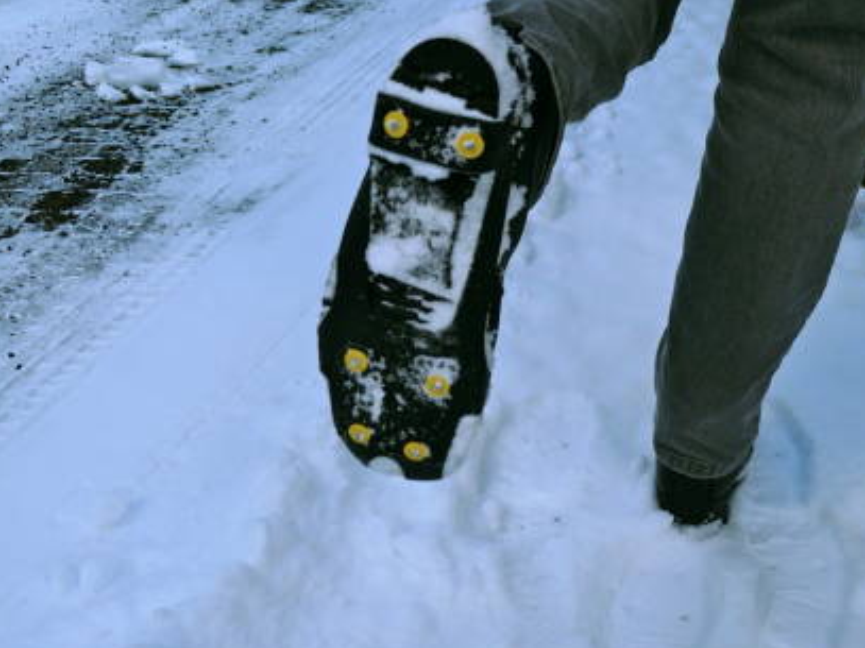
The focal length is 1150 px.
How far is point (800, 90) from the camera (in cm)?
71.7
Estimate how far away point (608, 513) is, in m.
0.930
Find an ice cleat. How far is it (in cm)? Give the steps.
Position in the image: (434, 247)
Opposite edges: (379, 468), (485, 18)
Span in the image = √((485 - 379)² + (468 - 18)²) = 462 px
Actual span ≈ 28.0 cm
Distance = focal length · actual span / span in the image = 1150 · 28.0 / 462 = 69.7 cm
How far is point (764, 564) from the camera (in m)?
0.885
